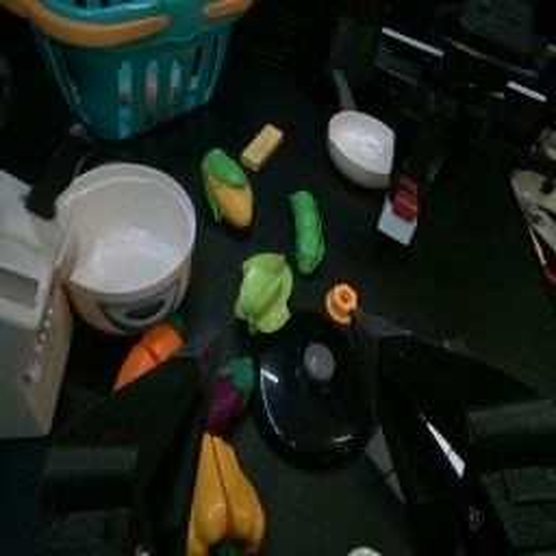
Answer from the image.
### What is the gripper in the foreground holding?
Nothing, its jaws are open.

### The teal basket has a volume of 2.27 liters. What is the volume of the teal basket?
2.27 liters

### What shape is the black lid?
The black lid is round.

### Find the distance between the surface at x=470, y=209 and the camera.
50.3 cm.

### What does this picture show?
A robot gripper is over a dark surface scattered with toy vegetables, a white pot, a black lid, a white ladle-like pan and a teal basket.

